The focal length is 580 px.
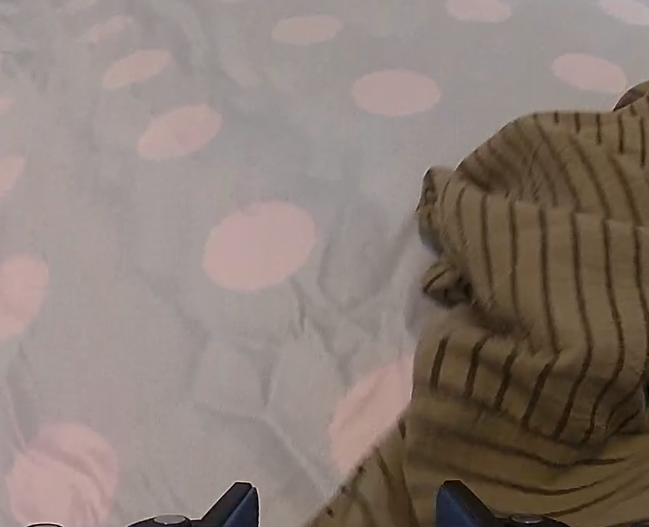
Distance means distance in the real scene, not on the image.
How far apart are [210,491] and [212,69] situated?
1.251 ft

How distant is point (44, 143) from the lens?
468 millimetres

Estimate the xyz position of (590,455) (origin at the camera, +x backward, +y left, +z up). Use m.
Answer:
(-0.204, -0.108, -0.076)

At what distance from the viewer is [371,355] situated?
28.6 centimetres

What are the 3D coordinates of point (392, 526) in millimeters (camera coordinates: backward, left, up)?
(-204, -26, -102)

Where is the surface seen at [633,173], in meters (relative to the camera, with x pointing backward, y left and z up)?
(-0.235, -0.141, 0.046)

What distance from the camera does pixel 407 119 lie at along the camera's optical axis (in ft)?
1.358

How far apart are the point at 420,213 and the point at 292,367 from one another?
0.404 ft

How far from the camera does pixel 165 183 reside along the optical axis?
40.0 cm

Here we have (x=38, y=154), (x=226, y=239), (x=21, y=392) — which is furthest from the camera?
(x=38, y=154)

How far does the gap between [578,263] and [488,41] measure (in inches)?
13.24

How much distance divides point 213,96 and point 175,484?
328 millimetres

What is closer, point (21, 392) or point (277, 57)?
point (21, 392)

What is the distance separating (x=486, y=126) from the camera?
1.311ft

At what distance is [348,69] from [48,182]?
264 millimetres

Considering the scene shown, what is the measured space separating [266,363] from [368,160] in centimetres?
16.6

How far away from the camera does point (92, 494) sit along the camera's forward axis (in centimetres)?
25.4

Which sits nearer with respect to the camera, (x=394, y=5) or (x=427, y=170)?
(x=427, y=170)

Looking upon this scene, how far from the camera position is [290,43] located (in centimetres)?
51.0

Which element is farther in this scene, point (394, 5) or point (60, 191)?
point (394, 5)

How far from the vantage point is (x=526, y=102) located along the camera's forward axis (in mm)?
416

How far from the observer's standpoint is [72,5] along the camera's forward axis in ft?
2.265

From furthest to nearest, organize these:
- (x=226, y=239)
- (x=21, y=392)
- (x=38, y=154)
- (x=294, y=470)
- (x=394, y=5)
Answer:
(x=394, y=5), (x=38, y=154), (x=226, y=239), (x=21, y=392), (x=294, y=470)
